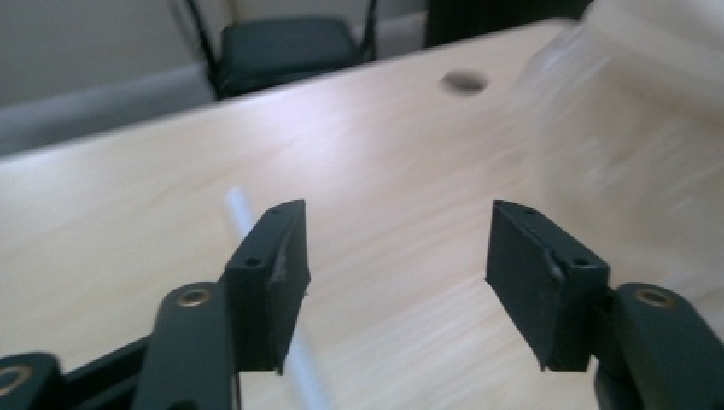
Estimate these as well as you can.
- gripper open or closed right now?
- The gripper is open, with a wide gap between its jaws.
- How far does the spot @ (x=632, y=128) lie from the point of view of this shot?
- about 0.163 m
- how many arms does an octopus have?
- An octopus has eight arms.
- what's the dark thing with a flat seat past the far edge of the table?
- A chair
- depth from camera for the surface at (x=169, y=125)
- about 0.347 m
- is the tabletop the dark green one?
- No, it's a light wood color
